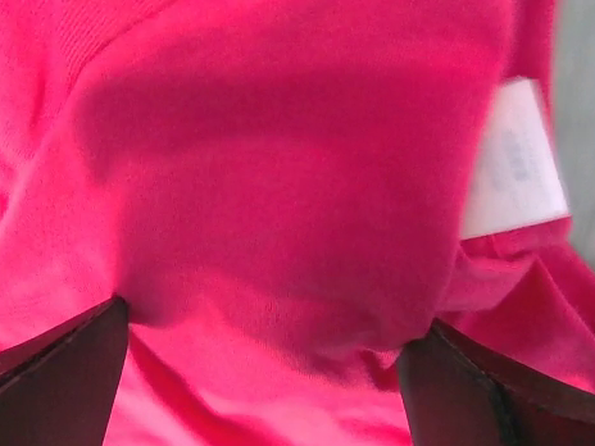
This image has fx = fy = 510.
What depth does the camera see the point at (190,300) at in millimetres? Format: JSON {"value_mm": 138}
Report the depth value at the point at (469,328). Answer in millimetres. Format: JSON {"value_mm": 142}
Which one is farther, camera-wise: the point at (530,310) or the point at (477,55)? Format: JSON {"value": "point at (530,310)"}
